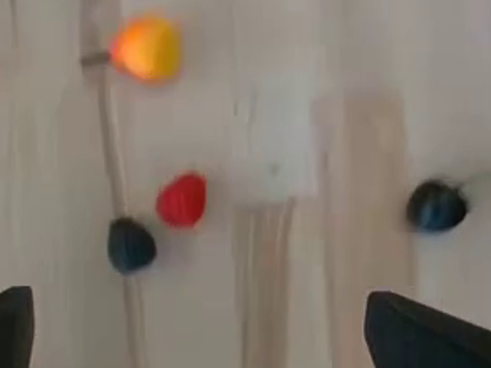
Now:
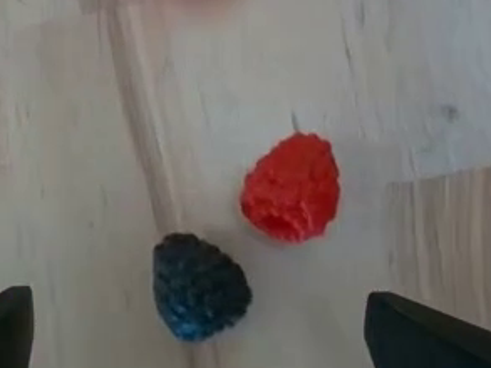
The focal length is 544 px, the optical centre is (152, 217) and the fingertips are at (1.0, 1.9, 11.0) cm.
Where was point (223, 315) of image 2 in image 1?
[142, 263]
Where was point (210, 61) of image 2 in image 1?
[151, 124]
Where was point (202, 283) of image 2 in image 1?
[132, 246]
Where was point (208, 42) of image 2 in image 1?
[152, 114]
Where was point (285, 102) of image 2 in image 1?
[188, 151]
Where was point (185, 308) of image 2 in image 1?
[122, 257]
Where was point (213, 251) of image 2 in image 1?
[140, 229]
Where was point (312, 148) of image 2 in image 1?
[195, 180]
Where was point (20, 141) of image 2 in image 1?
[46, 156]
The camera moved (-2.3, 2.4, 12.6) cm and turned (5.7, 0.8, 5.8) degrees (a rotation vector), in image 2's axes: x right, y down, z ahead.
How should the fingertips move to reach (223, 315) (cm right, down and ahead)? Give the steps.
In image 1: (142, 263)
Lens distortion: small
Corrected for the turn = (142, 263) rotated by (-5.7, -0.8, -5.8) degrees = (142, 319)
Shift in x = 142 - 223 = -81 px
Pixels from centre = 142 - 152 = -10 px
Depth = (focal length * move right - pixels from centre * move ahead) / shift = (544 * (-2.3) - (-10) * 12.6) / (-81) = (-1251.2 - (-126)) / (-81) = -1125.2 / (-81) = 13.9 cm
Right of the camera = (x - centre x) * depth / focal length = (223 - 152) * 13.9 / 544 = 1.8 cm
Down from the camera = (y - centre y) * depth / focal length = (315 - 217) * 13.9 / 544 = 2.5 cm
Offset = (right, down, depth) - fingertips = (1.8, 2.5, 13.9) - (1.0, 1.9, 11.0) = (0.8, 0.6, 2.9) cm
Is that point where the fingertips would close? no
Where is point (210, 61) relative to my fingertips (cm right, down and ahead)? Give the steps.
In image 1: (151, 124)
Lens distortion: small
Corrected for the turn = (151, 124) rotated by (-5.7, -0.8, -5.8) degrees = (137, 180)
Shift in y = 180 - 61 = 119 px
Pixels from centre = 180 - 217 = -37 px
Depth = (focal length * move down - pixels from centre * move ahead) / shift = (544 * 2.4 - (-37) * 12.6) / 119 = (1305.6 - (-466.2)) / 119 = 1771.8 / 119 = 14.9 cm
Right of the camera = (x - centre x) * depth / focal length = (210 - 152) * 14.9 / 544 = 1.6 cm
Down from the camera = (y - centre y) * depth / focal length = (61 - 217) * 14.9 / 544 = -4.3 cm
Offset = (right, down, depth) - fingertips = (1.6, -4.3, 14.9) - (1.0, 1.9, 11.0) = (0.6, -6.2, 3.9) cm
Is that point where the fingertips would close? no
